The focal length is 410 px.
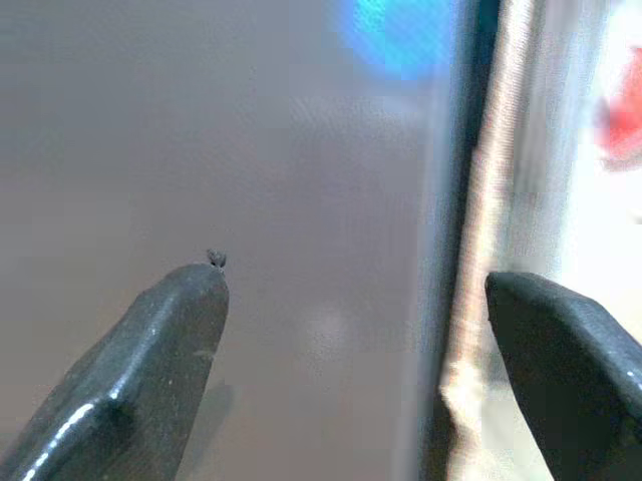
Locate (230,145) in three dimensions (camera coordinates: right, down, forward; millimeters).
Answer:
(-45, -45, 194)

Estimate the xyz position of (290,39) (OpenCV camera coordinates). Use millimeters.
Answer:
(-15, -91, 184)

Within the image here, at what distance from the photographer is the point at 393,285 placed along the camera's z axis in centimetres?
23.0

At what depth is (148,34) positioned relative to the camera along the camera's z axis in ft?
0.573

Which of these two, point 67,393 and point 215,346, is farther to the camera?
point 215,346

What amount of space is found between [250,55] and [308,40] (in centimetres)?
2.7

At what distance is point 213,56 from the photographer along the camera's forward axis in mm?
181

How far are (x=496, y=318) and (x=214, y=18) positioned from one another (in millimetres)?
166

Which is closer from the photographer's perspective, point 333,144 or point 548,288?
point 548,288

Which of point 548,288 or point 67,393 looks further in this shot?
point 548,288

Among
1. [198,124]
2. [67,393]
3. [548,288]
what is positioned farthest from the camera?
[198,124]

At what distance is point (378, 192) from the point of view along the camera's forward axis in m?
0.213

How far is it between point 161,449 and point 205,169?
0.490 feet

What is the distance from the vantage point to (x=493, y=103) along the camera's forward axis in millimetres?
206

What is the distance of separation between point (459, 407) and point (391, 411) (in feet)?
0.136

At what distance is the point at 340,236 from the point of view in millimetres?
217

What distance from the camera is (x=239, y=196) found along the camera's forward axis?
0.202 m

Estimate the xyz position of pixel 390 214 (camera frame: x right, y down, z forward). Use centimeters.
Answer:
(3.6, -1.4, 21.7)

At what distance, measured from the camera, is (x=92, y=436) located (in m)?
0.056

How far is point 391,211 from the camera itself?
21.7cm

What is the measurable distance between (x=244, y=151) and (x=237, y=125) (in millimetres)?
12

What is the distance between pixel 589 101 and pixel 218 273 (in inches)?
53.63

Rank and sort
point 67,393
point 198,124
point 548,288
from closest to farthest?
point 67,393
point 548,288
point 198,124
